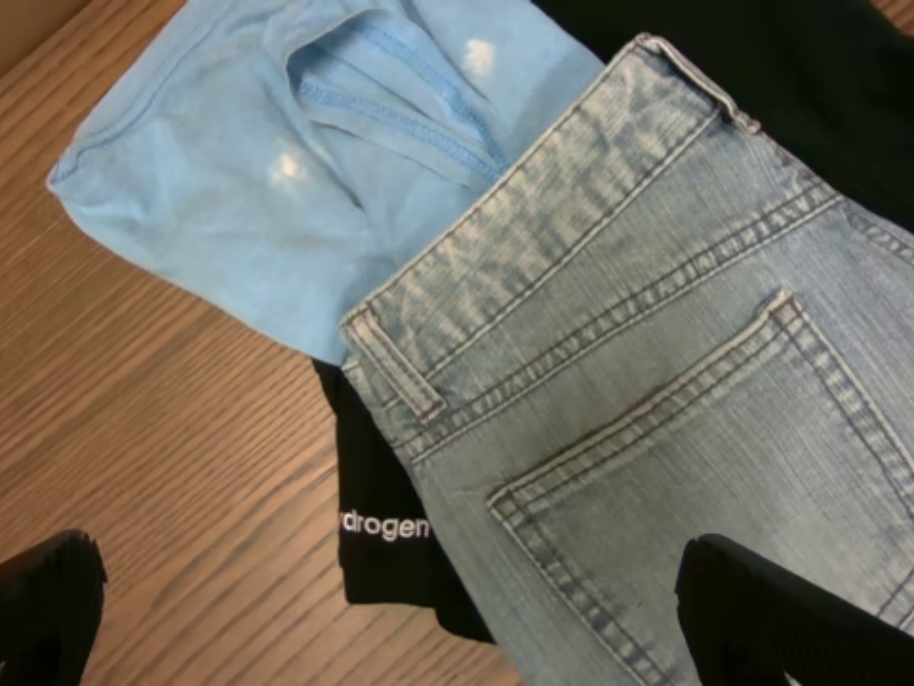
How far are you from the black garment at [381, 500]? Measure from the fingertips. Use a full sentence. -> The black garment at [381, 500] sits 16.9 cm from the gripper's fingertips.
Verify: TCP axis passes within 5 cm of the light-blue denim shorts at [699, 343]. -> No.
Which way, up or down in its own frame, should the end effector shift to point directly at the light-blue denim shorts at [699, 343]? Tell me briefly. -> It's down.
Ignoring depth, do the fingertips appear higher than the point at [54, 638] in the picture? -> Yes.
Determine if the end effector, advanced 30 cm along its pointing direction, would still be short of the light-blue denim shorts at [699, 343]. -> No.
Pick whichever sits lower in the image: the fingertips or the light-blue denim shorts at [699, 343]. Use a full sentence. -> The fingertips are lower in the image.
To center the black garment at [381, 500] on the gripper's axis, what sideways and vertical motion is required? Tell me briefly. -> You'd move 0.4 cm to the left and 9.8 cm down.
